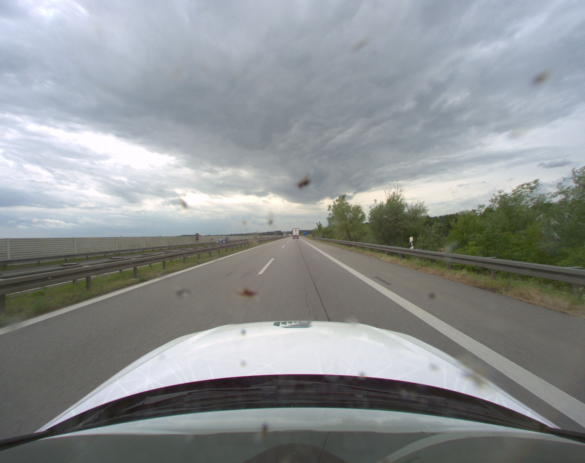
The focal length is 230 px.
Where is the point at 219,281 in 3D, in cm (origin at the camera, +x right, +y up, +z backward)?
(-240, -163, -761)

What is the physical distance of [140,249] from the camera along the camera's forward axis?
92.3 ft

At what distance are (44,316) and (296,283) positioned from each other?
563cm

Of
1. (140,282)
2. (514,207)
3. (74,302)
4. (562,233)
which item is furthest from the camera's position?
(514,207)

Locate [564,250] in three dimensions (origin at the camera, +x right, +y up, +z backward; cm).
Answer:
(835, -57, -726)

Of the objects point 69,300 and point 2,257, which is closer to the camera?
point 69,300

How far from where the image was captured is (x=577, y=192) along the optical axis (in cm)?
994

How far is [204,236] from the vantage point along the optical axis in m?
53.4

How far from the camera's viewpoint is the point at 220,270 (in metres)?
10.00

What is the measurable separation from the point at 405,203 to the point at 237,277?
17.0 metres

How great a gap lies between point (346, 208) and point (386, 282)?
31.5 m

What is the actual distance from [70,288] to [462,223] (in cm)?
1914

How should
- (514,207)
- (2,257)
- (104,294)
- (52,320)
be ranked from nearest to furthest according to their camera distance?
(52,320)
(104,294)
(514,207)
(2,257)

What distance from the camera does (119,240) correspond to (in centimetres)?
2729

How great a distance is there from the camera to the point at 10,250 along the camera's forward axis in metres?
16.6

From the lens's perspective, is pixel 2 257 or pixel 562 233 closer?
pixel 562 233

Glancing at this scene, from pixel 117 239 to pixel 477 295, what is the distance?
32.7 m

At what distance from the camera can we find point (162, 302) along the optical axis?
17.4 feet

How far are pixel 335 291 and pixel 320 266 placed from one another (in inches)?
193

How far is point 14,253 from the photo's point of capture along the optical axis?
1679cm

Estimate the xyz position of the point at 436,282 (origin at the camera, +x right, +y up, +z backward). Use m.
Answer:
(4.25, -1.48, -6.93)

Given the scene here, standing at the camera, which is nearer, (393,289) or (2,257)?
(393,289)

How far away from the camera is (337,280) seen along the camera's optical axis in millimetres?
7420
